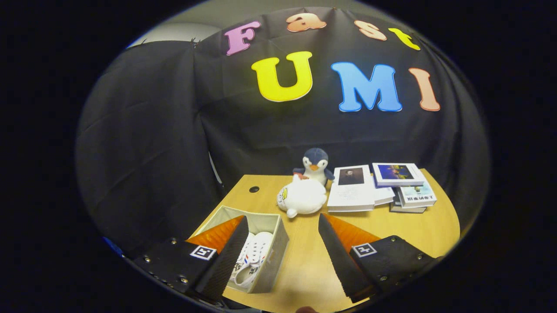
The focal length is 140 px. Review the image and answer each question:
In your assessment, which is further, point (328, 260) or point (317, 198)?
point (317, 198)

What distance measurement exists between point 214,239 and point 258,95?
78.2 centimetres

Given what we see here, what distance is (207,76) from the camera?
2.264 feet

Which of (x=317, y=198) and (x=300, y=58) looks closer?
(x=317, y=198)

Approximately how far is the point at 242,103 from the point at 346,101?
0.57m

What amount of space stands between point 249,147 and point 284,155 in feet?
0.76

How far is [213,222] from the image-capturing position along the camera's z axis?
339 millimetres

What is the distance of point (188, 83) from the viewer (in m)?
0.67

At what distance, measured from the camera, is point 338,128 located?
0.67 metres

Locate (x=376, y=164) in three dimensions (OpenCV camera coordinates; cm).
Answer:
(43.8, 1.6, 56.8)

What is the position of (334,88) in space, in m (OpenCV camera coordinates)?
(0.252, -0.406, 0.573)

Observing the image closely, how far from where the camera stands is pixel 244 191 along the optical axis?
75.0 cm

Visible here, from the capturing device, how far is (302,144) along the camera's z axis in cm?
77.4

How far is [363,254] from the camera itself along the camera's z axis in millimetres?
61

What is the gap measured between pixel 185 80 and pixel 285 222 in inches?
44.24

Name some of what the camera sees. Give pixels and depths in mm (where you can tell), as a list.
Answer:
- open grey fabric storage box (273, 257): 266 mm
- white plush toy (302, 198): 482 mm
- pale wooden tabletop (406, 226)
- navy penguin plush (315, 165): 543 mm

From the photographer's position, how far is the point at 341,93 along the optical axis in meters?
0.57

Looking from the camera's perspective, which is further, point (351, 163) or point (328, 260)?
point (351, 163)
